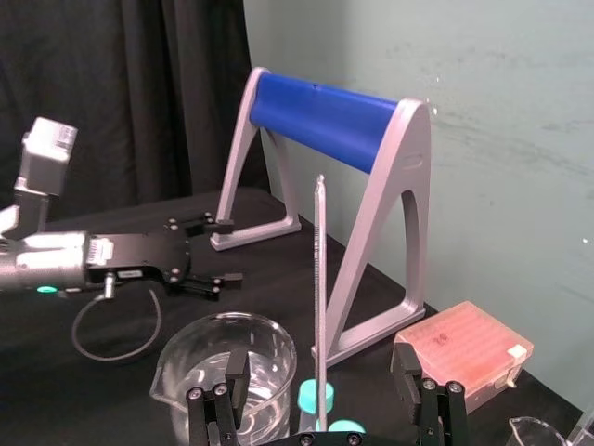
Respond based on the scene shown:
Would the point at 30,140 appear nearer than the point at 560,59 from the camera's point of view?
Yes

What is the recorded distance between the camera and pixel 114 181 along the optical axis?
3.650 feet

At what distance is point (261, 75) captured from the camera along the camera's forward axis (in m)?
0.505

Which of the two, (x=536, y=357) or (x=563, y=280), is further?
(x=536, y=357)

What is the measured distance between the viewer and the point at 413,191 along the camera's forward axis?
13.88 inches

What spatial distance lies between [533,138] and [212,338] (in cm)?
57.4

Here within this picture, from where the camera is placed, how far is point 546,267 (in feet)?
1.999

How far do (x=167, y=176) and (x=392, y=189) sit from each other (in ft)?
2.834

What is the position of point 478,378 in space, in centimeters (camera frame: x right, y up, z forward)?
(16.1, -13.6, 32.8)

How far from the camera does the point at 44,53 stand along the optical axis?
3.211 ft

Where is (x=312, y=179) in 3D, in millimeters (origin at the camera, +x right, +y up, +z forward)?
(36, 155, 1153)

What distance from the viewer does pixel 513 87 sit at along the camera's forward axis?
1.916ft

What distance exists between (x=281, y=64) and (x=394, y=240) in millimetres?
645

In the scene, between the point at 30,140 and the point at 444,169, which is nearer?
the point at 30,140

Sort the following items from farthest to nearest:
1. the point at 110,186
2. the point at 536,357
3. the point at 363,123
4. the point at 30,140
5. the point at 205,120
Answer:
the point at 110,186 → the point at 205,120 → the point at 536,357 → the point at 363,123 → the point at 30,140

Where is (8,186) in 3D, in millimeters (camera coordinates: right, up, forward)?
(-884, 129, 1096)

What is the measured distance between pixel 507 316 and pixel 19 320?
781 mm

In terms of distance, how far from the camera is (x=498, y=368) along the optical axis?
0.340 metres

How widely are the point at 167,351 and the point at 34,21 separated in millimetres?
1101

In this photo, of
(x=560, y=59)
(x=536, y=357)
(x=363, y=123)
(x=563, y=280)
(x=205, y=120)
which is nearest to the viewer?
(x=363, y=123)

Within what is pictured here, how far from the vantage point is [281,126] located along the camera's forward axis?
0.467 m

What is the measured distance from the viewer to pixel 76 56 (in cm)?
98.1

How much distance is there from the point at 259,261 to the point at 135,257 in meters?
0.237
